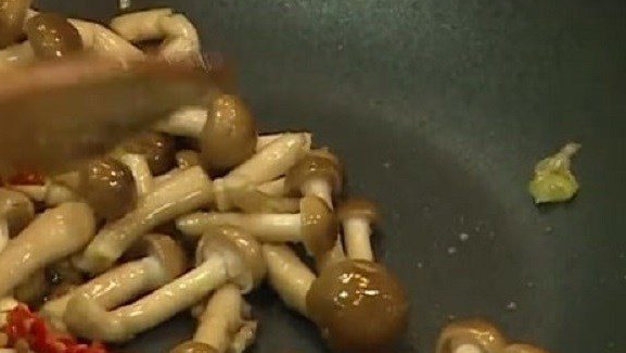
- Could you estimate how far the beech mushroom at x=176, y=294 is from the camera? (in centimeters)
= 62.2
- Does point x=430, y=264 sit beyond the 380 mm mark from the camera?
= Yes.
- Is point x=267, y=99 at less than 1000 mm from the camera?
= Yes.
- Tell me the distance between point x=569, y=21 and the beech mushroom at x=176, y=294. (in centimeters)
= 14.9
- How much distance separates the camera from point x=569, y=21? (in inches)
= 26.5
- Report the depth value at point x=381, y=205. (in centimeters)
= 66.8
